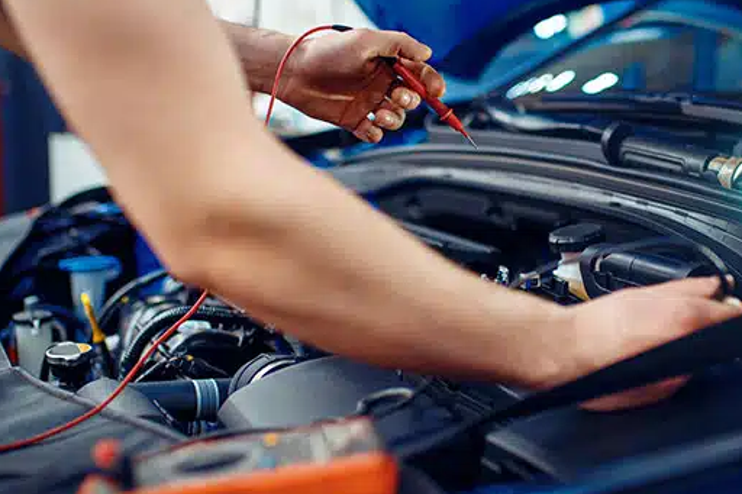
Order the red test lead and the orange multimeter by distance to the camera: which is closest?

The orange multimeter.

The orange multimeter located at (x=235, y=493) to the red test lead located at (x=431, y=99), how far?

55 centimeters.

